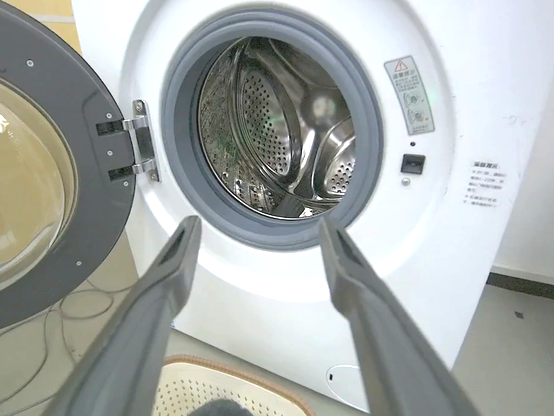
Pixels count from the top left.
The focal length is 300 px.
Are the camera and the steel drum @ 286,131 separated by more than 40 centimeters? yes
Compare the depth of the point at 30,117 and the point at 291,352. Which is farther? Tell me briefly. I'd go with the point at 291,352.
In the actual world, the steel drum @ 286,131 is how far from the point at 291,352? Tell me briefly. About 52.1 centimeters.
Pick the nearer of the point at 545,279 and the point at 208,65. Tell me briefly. The point at 208,65, by the look of it.
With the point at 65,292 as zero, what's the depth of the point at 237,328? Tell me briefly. Roughly 11.6 centimeters.
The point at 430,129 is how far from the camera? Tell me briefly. Estimated at 32.1 centimeters.
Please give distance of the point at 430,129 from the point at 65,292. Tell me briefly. Roughly 57.0 centimeters.
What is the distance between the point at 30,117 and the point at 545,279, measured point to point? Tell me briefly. Around 112.5 centimeters.
